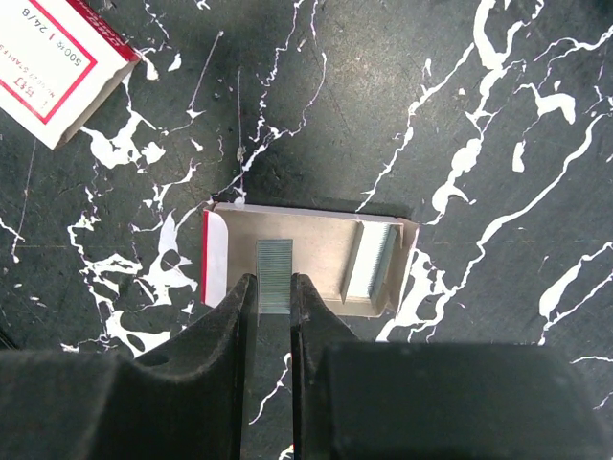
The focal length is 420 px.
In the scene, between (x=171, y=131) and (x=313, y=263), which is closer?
(x=171, y=131)

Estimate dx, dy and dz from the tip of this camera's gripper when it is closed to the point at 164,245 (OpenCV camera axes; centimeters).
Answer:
(-4.2, -1.3, 0.7)

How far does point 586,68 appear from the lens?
0.459 feet

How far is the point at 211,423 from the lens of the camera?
0.062 meters

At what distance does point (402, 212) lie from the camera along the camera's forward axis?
15.7 centimetres

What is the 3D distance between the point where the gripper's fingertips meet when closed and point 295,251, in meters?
0.016

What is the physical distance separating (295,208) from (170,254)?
0.051m

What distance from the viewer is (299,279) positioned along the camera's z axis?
13.6 centimetres

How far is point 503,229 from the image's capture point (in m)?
0.162

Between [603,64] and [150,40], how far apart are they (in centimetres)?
14.8

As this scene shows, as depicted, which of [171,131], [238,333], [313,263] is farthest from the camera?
[313,263]

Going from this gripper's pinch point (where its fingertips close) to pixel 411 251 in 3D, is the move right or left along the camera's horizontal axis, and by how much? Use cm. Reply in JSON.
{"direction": "right", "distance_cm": 5.1}

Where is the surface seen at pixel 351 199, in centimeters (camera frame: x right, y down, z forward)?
(1.6, -1.1, 15.3)

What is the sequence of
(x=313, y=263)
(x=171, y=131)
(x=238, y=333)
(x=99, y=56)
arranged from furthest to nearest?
(x=313, y=263) → (x=171, y=131) → (x=99, y=56) → (x=238, y=333)

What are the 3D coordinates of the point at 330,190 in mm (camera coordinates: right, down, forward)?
(9, -14, 151)

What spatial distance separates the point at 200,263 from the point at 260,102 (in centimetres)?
6.4

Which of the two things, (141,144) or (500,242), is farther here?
(500,242)

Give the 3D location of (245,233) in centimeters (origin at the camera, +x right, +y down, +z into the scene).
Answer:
(-2.2, 0.1, 15.2)

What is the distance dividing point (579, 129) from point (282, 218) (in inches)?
4.34

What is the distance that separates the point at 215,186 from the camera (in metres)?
0.148

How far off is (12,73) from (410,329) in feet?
0.552

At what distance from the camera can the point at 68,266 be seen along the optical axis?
0.156m

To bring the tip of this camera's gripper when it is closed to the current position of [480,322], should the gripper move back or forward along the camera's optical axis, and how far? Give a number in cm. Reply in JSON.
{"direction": "forward", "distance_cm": 3.0}

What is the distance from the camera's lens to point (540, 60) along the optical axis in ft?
0.453

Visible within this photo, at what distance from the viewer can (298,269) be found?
160mm

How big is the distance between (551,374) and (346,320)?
0.144m

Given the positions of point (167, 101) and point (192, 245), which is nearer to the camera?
point (167, 101)
